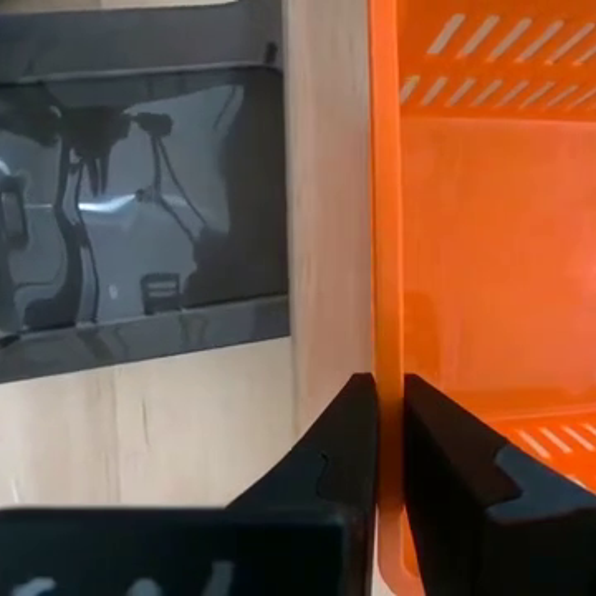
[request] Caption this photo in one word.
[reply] Grasping
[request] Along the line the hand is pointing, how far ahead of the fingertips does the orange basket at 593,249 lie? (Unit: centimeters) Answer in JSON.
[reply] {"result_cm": 11.7}
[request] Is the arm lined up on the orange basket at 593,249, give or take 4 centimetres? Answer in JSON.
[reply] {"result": false}
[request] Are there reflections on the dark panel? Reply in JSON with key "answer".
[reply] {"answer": "yes"}
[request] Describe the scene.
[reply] A black gripper has its two fingers on either side of the rim of an orange plastic basket with slotted sides. To the left, a glossy dark panel with reflections on it lies on a pale wood-look surface.
